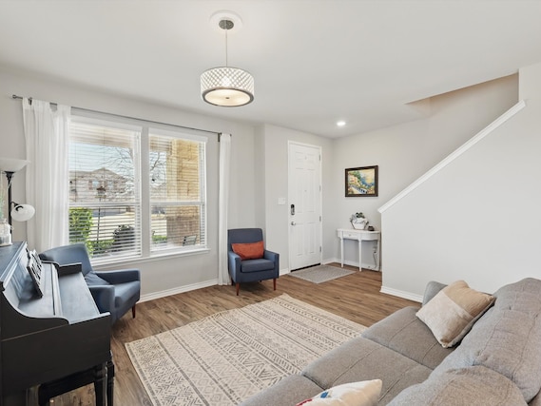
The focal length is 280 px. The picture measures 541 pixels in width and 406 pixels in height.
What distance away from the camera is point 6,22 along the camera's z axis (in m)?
1.93

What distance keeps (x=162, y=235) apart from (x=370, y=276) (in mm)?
3472

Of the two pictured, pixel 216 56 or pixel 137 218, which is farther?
pixel 137 218

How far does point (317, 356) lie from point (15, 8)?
3411 mm

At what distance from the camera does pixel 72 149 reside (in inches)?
120

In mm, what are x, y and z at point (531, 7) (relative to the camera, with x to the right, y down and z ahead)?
(1774, -1339, 1977)

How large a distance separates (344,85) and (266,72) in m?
0.96

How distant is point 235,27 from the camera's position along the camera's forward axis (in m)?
2.05

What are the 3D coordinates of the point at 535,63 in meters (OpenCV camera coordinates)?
(2.56, -1.36, 2.81)

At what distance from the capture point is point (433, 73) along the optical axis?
296cm

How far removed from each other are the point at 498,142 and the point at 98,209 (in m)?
4.59

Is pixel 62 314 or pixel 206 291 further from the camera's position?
pixel 206 291

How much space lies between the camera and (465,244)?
3.35m

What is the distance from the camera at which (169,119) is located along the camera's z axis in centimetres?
374

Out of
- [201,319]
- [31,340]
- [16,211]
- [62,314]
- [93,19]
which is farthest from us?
[201,319]

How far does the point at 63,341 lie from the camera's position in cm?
122

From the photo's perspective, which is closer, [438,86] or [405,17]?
[405,17]

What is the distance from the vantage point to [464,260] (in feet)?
11.0

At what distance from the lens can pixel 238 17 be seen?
1946mm

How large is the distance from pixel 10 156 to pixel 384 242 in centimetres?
458

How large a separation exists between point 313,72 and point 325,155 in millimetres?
3007

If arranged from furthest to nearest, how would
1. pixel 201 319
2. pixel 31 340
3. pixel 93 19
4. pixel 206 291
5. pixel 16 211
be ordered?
pixel 206 291
pixel 201 319
pixel 16 211
pixel 93 19
pixel 31 340

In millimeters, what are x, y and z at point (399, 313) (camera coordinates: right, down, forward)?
(957, 821, 2106)
